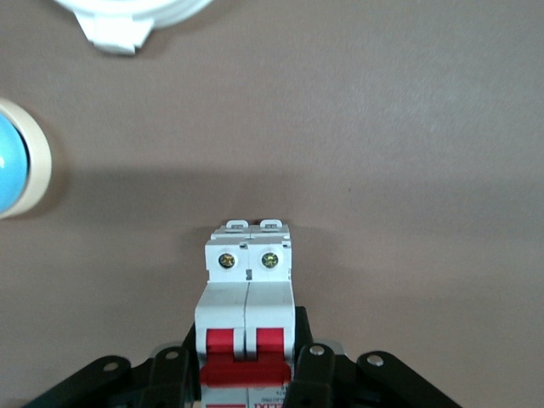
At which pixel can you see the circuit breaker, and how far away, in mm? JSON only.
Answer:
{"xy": [247, 297], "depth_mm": 127}

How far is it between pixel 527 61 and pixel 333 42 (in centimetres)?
9.9

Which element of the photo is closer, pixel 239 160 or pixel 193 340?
pixel 193 340

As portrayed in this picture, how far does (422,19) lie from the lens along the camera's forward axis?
0.162 meters

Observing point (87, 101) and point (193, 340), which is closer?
point (193, 340)

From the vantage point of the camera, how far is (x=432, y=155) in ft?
0.570

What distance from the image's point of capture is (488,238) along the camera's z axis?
0.181 m

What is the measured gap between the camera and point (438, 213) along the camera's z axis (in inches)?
7.04

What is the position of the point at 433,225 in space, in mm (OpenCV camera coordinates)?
(87, 11, 180)

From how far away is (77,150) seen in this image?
0.565 ft

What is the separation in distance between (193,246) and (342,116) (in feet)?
0.348

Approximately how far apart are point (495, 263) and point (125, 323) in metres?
0.214

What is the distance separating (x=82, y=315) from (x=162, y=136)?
0.114 m

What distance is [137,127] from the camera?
0.170 metres

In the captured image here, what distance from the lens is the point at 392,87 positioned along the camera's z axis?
168 millimetres

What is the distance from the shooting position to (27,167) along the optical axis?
0.521ft

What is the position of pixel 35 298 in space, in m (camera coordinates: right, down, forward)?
(-0.136, 0.053, 0.186)

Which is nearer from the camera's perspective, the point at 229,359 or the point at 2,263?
the point at 229,359
